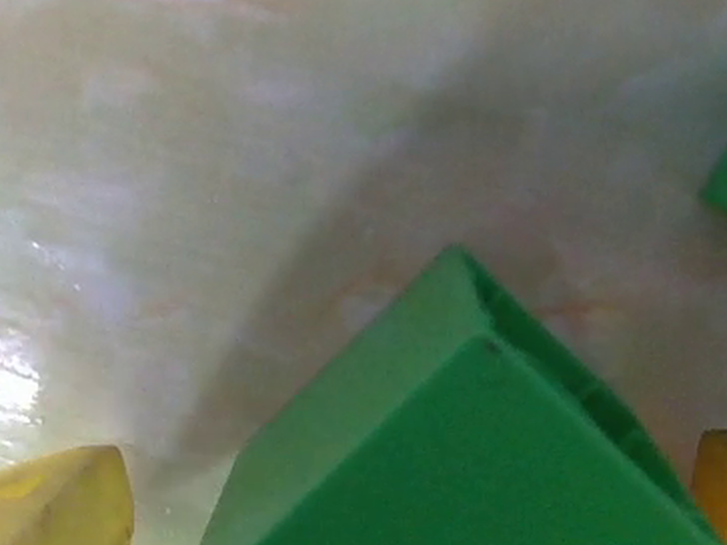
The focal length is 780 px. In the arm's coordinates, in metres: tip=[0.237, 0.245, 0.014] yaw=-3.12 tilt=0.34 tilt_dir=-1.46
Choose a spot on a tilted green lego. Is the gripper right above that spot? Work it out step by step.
Tilted green lego: at (451, 511)
Spot straight below the gripper: (410, 477)
Gap right in the picture ≈ 0.004 m
Gap up in the picture ≈ 0.013 m (as if seen from straight overhead; perspective puts the point's pixel below the landing spot)
Picture right, in the arm's axes = (cos(yaw), sin(yaw)) = (cos(-3.12), sin(-3.12)) = (-1.000, -0.022)
Picture up, in the arm's axes = (-sin(yaw), cos(yaw)) = (0.022, -1.000)
Move = gap right · picture right + gap up · picture up = 0.004 · (-1.000, -0.022) + 0.013 · (0.022, -1.000) = (-0.004, -0.013) m
Goal = tip + move = (0.237, 0.245) + (-0.004, -0.013) = (0.233, 0.232) m
Length of the move = √((-0.004)² + (-0.013)²) = 0.014 m
Lined up (within 0.02 m)? 0.014 < 0.02, so yes
